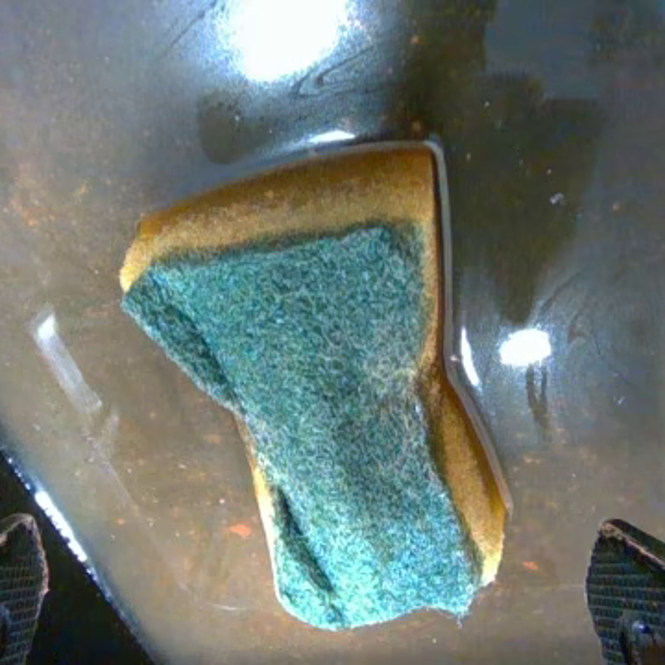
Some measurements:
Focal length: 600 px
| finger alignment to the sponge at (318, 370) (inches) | right by 0 and up by 1 |
